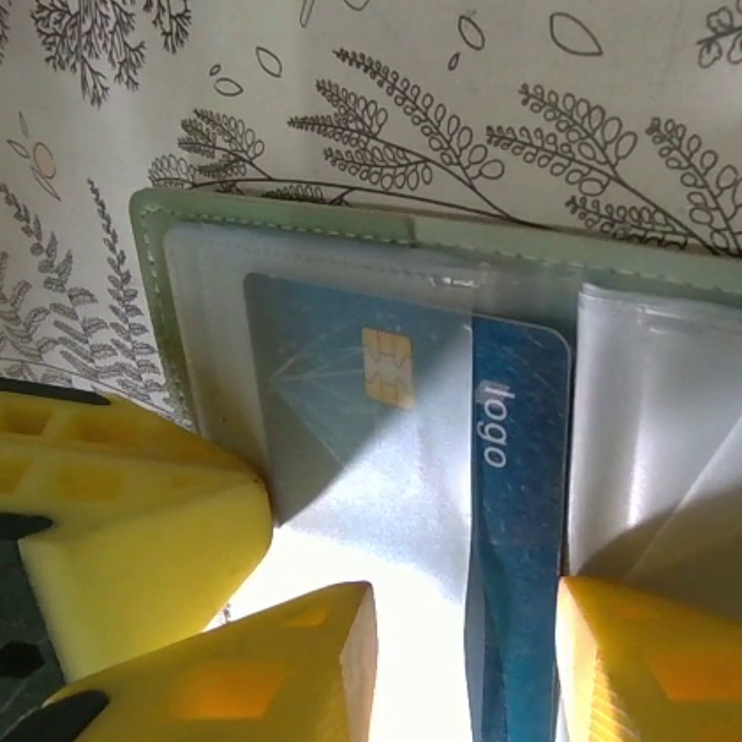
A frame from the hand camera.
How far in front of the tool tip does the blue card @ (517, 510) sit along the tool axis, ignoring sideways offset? Approximately 0.8 centimetres
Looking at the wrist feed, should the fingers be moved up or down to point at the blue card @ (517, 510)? Up
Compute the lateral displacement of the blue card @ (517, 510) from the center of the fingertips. 0.7 centimetres right
